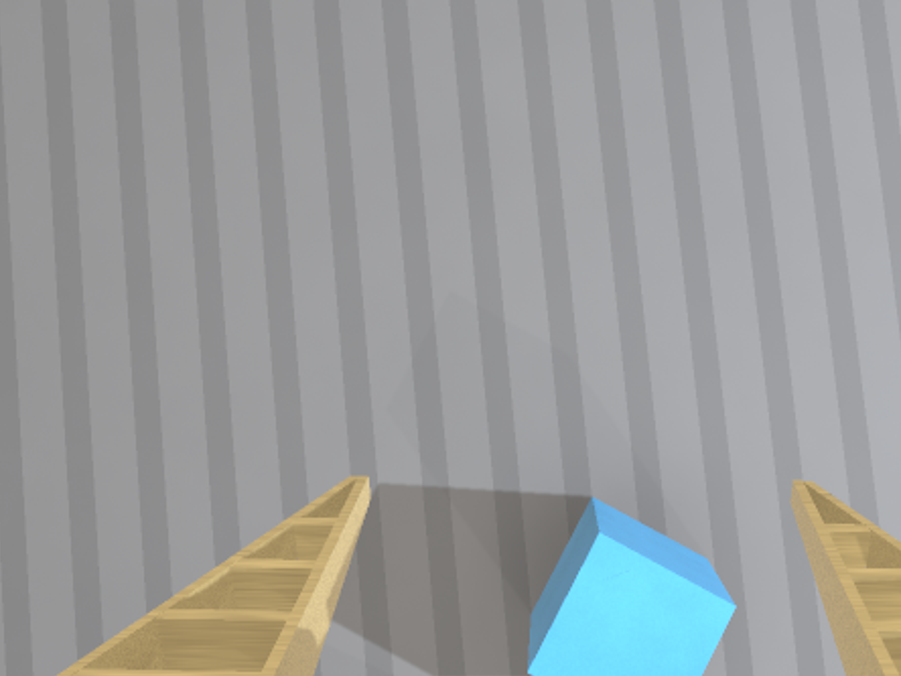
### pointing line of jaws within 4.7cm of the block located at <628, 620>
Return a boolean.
false

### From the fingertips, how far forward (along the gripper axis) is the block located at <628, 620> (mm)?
58mm

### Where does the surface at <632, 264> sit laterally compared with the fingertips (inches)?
0.7in to the right

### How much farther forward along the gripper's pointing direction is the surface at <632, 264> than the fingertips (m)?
0.142m

